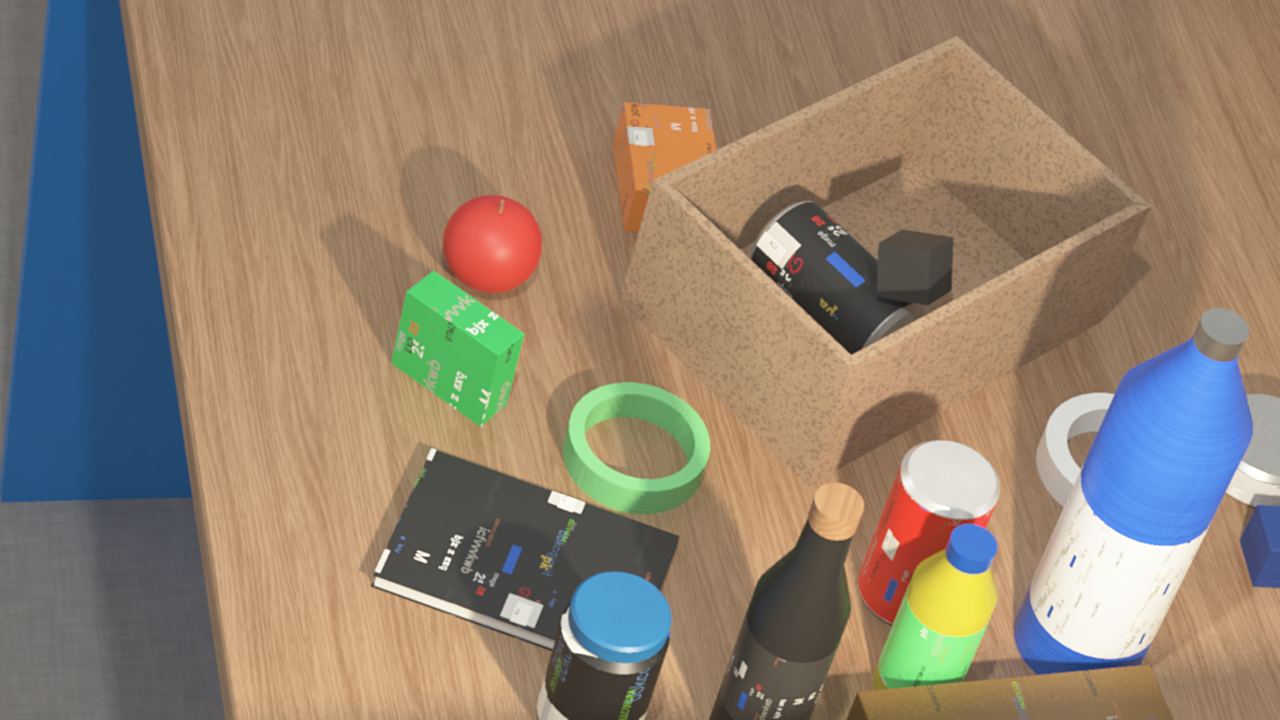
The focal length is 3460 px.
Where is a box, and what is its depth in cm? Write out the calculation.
Position in the image: (457, 348)
Edge pixels: (402, 310), (510, 386)
Span in the image = √((510 - 402)² + (386 - 310)²) = 132 px
Physical span ≈ 8.8 cm
Distance = focal length × physical span / span in the image = 3460 × 8.8 / 132 = 230.7 cm
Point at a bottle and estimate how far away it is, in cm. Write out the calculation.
Position in the image: (942, 614)
Edge pixels: (904, 598), (983, 630)
Span in the image = √((983 - 904)² + (630 - 598)²) = 85 px
Physical span ≈ 5.3 cm
Distance = focal length × physical span / span in the image = 3460 × 5.3 / 85 = 215.7 cm
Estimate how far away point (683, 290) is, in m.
2.374
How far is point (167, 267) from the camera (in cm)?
237.4
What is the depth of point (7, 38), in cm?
384.7
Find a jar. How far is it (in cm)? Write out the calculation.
Position in the image: (607, 651)
Edge pixels: (556, 638), (660, 668)
Span in the image = √((660 - 556)² + (668 - 638)²) = 108 px
Physical span ≈ 6.6 cm
Distance = focal length × physical span / span in the image = 3460 × 6.6 / 108 = 211.4 cm
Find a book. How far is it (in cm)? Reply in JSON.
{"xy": [508, 549], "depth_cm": 224.6}
